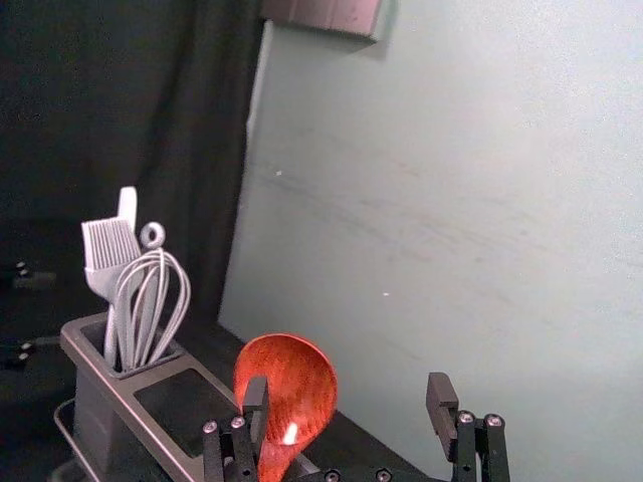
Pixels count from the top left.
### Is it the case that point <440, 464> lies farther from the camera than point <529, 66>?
Yep

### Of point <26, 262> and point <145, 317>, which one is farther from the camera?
point <26, 262>

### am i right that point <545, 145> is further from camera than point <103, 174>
Nope

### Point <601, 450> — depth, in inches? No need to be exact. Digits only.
24

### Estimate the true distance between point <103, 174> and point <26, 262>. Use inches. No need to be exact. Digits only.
9

